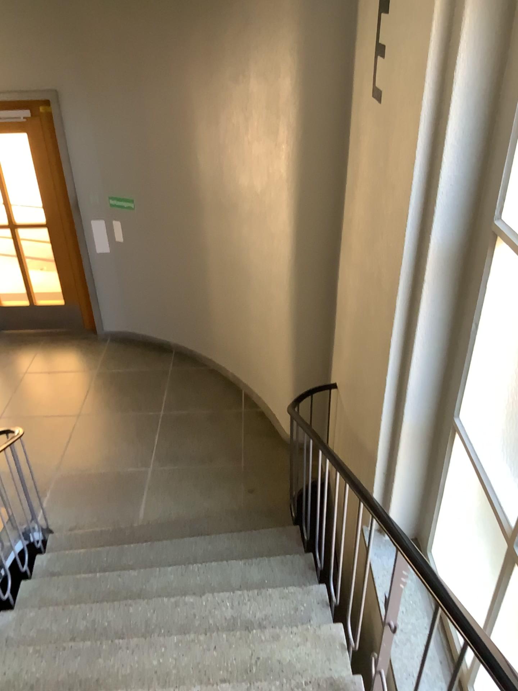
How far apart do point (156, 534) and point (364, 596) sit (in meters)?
1.82

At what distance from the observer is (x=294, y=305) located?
4.00m

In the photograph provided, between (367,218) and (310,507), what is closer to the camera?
(367,218)

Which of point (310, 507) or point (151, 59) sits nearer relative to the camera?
point (310, 507)

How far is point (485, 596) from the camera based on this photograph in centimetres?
202

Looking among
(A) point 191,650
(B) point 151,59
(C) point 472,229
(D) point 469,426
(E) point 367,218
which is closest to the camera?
(C) point 472,229

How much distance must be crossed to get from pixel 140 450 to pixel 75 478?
0.55 m

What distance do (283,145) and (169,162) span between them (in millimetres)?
1644

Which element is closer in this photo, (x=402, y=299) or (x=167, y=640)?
(x=402, y=299)

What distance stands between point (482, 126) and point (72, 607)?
2.76 m

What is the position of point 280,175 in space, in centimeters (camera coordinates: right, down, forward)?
(15, -106, 378)

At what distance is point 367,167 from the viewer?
3053 millimetres

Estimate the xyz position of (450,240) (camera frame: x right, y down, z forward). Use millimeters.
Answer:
(696, -353, 2086)

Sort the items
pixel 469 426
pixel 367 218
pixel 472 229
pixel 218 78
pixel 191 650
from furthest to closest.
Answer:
pixel 218 78, pixel 367 218, pixel 191 650, pixel 469 426, pixel 472 229

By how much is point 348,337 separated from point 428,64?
5.75 feet

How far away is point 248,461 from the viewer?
456 cm

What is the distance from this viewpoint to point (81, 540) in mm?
3615

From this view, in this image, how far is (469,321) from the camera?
214 cm

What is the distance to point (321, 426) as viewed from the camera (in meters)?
4.01

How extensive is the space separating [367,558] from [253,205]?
9.03ft

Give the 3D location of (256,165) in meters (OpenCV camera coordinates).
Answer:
(-0.01, -1.21, 4.02)

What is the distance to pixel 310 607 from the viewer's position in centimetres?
274

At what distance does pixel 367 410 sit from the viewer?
328 centimetres
